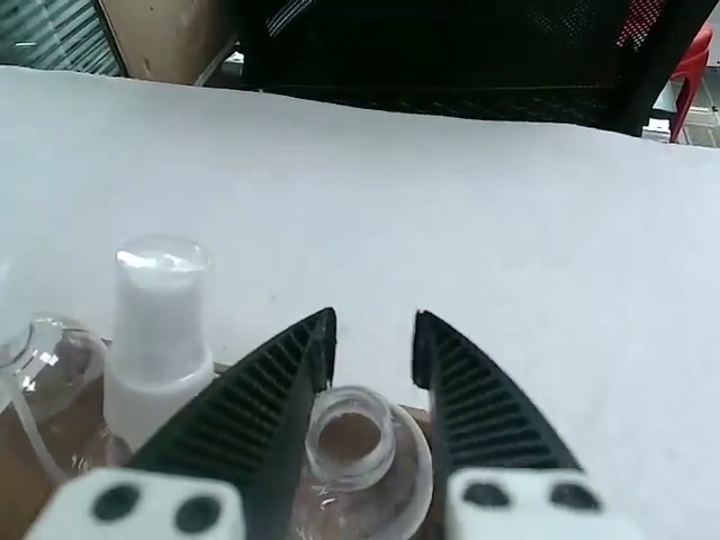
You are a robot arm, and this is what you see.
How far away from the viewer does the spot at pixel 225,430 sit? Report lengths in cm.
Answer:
9.3
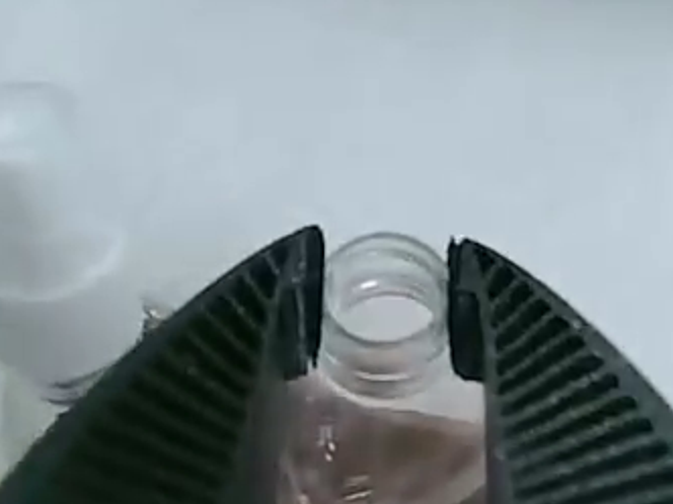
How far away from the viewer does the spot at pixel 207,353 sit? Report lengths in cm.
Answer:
10.8
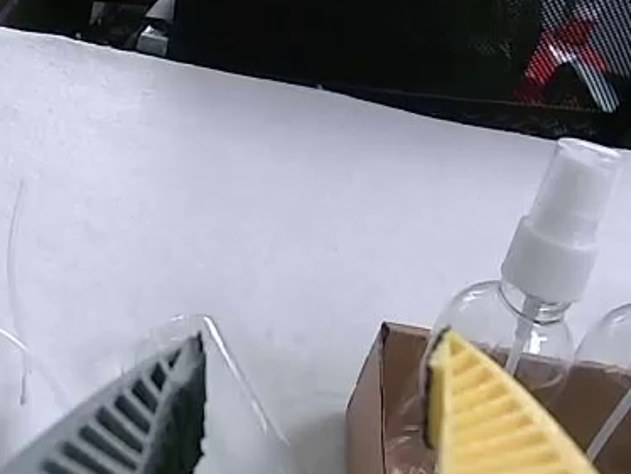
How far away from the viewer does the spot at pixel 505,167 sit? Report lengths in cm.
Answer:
56.9
